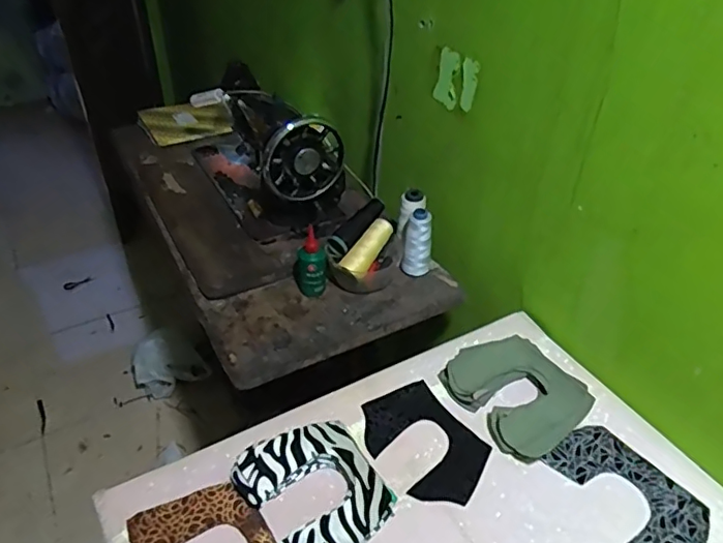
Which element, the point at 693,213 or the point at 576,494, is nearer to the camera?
the point at 693,213

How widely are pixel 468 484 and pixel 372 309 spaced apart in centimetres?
30.0

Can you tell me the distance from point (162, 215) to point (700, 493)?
35.04 inches

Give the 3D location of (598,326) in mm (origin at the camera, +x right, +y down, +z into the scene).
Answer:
(311, 72, 772)

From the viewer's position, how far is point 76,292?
1942 mm

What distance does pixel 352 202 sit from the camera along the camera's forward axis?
108.2 cm

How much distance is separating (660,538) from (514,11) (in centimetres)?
62.7

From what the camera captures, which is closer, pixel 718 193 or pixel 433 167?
pixel 718 193

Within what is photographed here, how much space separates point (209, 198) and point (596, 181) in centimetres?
68.1

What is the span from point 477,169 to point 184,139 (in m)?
0.65

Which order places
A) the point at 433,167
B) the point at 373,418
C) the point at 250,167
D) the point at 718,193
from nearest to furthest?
the point at 718,193 < the point at 373,418 < the point at 433,167 < the point at 250,167

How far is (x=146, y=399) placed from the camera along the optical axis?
5.202ft

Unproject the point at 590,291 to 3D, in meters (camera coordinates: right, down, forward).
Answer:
(0.297, 0.025, 0.763)

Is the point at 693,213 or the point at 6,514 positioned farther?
the point at 6,514

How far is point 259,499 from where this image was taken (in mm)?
623

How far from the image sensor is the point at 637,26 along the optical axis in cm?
58.2

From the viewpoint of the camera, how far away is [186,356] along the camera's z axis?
1.58 meters

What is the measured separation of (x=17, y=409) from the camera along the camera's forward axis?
154.2 centimetres

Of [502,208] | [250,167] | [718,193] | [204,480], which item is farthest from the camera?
[250,167]

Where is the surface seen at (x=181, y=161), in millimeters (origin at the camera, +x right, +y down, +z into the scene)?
(-362, -220, 1151)

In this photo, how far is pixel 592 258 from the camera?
73.5cm

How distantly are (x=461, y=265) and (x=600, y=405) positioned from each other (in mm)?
321

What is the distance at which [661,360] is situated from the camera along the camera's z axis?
0.70m
